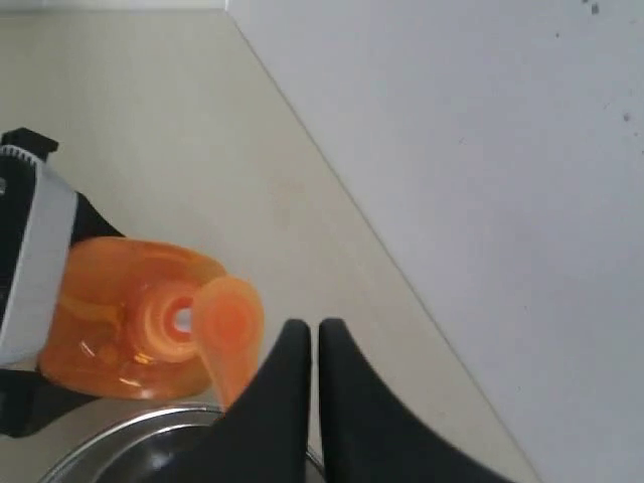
Of point column 427, row 240 and point column 612, row 418, the shallower in depth is point column 612, row 418.
From where the picture was taken, point column 210, row 168 is about 22.4 inches away.
By my estimate, point column 173, row 85 is 25.4 inches from the camera.
